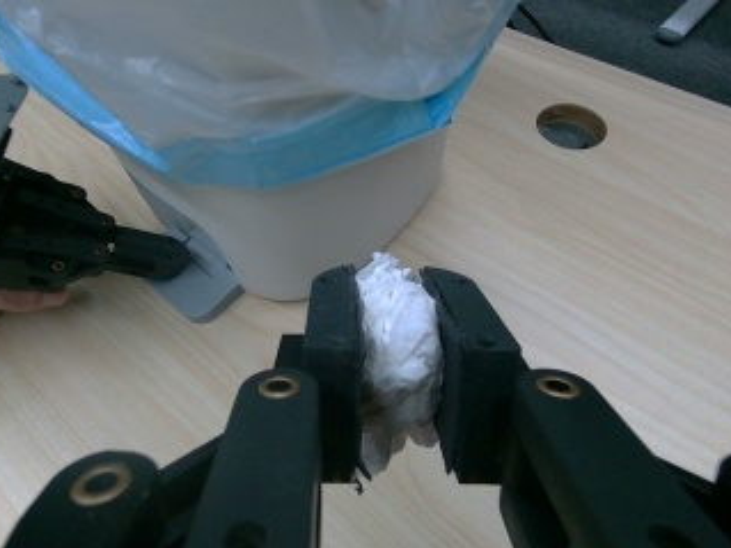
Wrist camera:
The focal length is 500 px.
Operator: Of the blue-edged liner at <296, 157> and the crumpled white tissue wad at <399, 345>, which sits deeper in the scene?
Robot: the blue-edged liner
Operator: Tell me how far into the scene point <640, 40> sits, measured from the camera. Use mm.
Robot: ~1501 mm
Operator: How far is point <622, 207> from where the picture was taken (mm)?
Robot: ~332 mm
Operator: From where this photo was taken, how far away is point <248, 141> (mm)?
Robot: ~171 mm
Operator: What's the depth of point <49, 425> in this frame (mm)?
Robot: ~262 mm
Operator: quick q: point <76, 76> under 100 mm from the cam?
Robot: no
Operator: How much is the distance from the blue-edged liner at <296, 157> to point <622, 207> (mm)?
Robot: ~243 mm
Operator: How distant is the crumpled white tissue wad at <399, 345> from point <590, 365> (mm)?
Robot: ~220 mm
